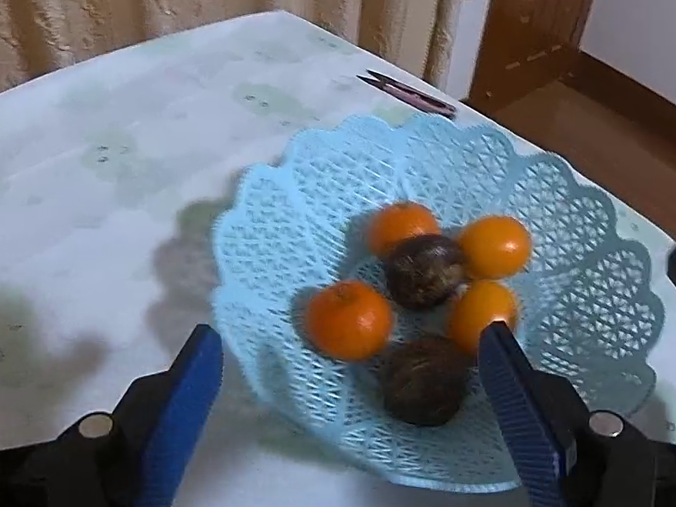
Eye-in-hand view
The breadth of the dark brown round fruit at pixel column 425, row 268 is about 3.9 cm.
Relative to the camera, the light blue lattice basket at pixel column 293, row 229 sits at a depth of 24.6 cm.
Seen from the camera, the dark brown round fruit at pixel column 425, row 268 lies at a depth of 21.9 cm.
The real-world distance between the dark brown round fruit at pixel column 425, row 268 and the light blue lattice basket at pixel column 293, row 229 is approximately 7.2 cm.
